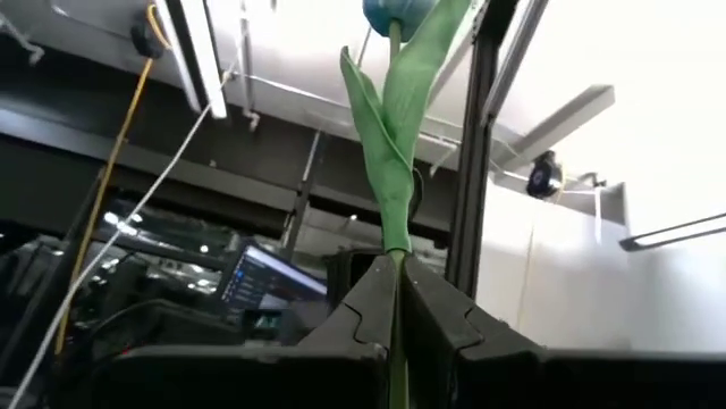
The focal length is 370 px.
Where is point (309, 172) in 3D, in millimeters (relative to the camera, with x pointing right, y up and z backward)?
(-518, 326, -3326)

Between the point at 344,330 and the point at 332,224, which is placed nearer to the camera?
the point at 344,330

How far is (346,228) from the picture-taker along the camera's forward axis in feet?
11.538

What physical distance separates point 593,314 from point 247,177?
2.971 metres

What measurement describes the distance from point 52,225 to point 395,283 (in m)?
3.409

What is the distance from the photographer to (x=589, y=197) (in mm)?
3040

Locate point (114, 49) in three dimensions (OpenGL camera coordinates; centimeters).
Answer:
(-201.8, 126.8, -290.4)

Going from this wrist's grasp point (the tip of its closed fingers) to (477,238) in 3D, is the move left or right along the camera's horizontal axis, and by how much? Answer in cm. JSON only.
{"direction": "right", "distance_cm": 14.1}

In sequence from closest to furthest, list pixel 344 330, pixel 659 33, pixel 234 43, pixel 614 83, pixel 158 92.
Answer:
pixel 344 330 → pixel 659 33 → pixel 614 83 → pixel 234 43 → pixel 158 92

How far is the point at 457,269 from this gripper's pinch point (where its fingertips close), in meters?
0.390

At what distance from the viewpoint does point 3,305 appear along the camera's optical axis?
8.222ft

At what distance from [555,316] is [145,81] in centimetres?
386.6

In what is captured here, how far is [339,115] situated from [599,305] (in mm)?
2566

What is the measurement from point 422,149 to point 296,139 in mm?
1164

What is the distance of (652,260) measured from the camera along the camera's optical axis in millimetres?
2649

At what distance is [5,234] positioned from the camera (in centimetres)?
263.8

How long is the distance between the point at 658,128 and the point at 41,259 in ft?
14.656

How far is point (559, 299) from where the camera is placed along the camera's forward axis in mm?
2887

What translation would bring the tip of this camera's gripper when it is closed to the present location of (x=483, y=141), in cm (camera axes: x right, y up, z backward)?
(17.0, 12.1, -45.3)

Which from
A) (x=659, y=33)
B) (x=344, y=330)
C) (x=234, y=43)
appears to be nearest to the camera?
(x=344, y=330)

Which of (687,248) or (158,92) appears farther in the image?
(158,92)

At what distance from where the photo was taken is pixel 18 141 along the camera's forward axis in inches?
105.96

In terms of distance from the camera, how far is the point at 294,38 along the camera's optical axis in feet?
8.494

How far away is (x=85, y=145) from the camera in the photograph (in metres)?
2.786

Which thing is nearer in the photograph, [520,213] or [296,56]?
[296,56]

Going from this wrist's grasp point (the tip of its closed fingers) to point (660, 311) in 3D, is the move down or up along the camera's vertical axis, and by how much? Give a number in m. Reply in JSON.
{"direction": "down", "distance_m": 0.702}

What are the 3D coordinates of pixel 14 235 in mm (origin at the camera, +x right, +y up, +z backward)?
(-2570, -200, -2653)
